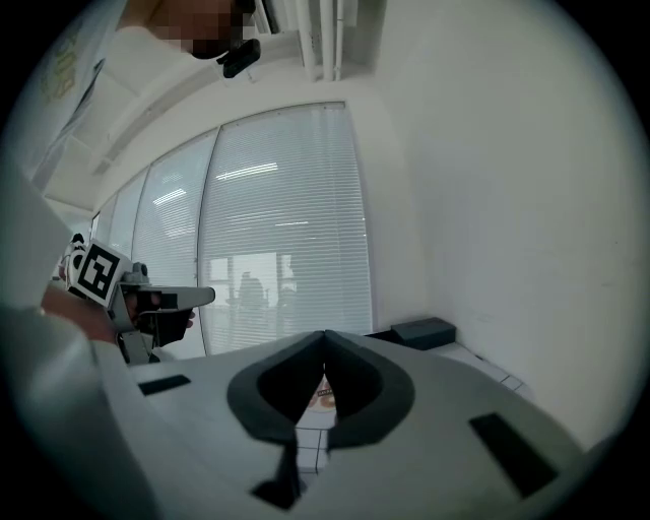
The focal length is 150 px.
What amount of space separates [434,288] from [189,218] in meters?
1.539

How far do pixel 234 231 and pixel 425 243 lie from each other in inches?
41.69

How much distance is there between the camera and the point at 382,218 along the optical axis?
763 mm

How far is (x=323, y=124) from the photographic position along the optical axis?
2.800 ft

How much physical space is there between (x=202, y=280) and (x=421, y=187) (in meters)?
1.369

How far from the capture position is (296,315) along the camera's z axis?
778 mm

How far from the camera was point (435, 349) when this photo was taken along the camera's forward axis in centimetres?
45.3

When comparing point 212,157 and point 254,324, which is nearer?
point 254,324

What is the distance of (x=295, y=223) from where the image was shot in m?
0.812

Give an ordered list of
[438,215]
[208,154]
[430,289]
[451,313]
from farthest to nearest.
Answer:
1. [208,154]
2. [430,289]
3. [438,215]
4. [451,313]

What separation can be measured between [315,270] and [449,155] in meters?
0.790

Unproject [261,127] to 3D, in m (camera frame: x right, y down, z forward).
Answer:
(-0.476, -0.979, 0.884)

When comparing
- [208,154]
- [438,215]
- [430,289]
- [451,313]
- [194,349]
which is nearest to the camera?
[451,313]

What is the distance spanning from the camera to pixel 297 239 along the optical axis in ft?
2.645

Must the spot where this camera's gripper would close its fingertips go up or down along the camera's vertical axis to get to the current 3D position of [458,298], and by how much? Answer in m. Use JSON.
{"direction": "down", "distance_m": 0.098}

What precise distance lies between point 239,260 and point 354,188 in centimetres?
77.5

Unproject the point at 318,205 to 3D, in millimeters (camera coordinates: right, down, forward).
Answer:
(-39, -292, 813)

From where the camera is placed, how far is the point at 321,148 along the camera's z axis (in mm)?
839

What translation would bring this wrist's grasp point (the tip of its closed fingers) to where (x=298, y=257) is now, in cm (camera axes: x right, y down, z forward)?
(-13.8, -6.1, 69.4)

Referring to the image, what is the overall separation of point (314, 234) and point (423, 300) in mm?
674

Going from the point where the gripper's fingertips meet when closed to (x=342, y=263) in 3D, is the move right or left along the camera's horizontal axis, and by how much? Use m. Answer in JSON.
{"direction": "right", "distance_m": 0.096}

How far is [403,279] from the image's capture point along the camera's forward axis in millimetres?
730

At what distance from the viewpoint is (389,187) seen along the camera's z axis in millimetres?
774

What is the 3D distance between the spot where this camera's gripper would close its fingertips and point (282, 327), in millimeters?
776

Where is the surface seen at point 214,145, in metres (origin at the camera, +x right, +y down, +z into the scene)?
(-0.882, -0.903, 0.896)

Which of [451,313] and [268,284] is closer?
[451,313]

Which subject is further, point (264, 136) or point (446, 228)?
point (264, 136)
